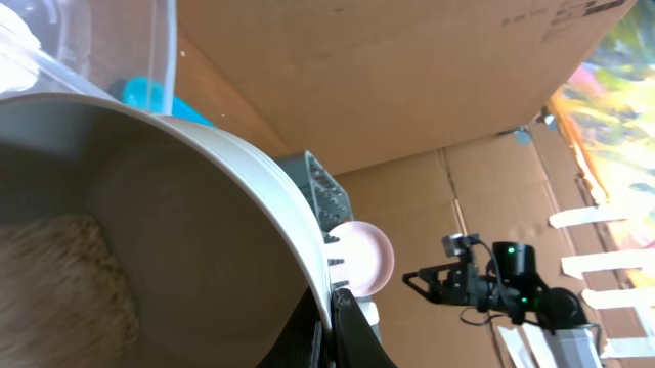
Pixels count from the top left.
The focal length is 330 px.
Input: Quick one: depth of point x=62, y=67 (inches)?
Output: It's about 10in away.
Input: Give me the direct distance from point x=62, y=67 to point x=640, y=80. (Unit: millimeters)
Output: roughly 1749mm
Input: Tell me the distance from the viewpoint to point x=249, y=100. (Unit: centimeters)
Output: I'd say 69cm.
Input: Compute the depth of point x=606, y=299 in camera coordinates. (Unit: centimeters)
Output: Approximately 110cm.
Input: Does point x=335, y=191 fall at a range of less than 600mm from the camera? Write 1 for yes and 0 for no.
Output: 0
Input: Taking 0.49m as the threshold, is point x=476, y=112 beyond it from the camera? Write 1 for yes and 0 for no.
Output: 1
